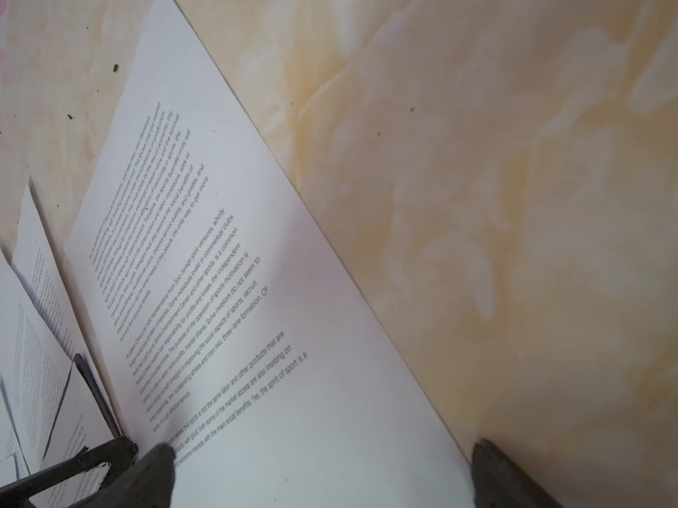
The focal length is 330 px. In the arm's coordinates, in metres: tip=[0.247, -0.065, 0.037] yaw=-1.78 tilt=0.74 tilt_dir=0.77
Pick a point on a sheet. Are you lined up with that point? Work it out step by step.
Sheet: pixel (258, 372)
Where the gripper would land if it went straight down: (364, 420)
Error right in the image ≈ -0.054 m
Error up in the image ≈ 0.006 m
Image right, in the arm's axes = (cos(yaw), sin(yaw)) = (cos(-1.78), sin(-1.78)) = (-0.208, -0.978)
Image up, in the arm's axes = (-sin(yaw), cos(yaw)) = (0.978, -0.208)
Move = error right · image right + error up · image up = -0.054 · (-0.208, -0.978) + 0.006 · (0.978, -0.208) = (0.017, 0.052) m
Goal = tip + move = (0.247, -0.065) + (0.017, 0.052) = (0.264, -0.013) m
Length of the move = √(0.017² + 0.052²) = 0.055 m
Lined up (within 0.02 m)? 0.055 ≥ 0.02, so no
